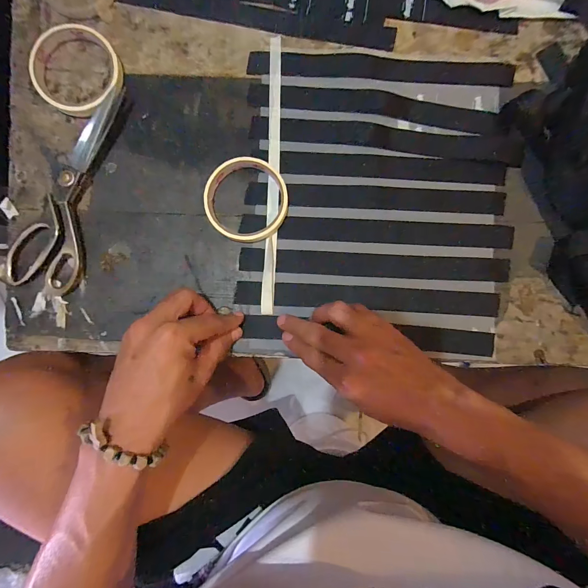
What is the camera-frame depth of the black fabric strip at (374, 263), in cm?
33.5
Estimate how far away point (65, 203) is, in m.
0.317
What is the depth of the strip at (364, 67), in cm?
34.1
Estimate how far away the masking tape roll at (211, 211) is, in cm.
32.8
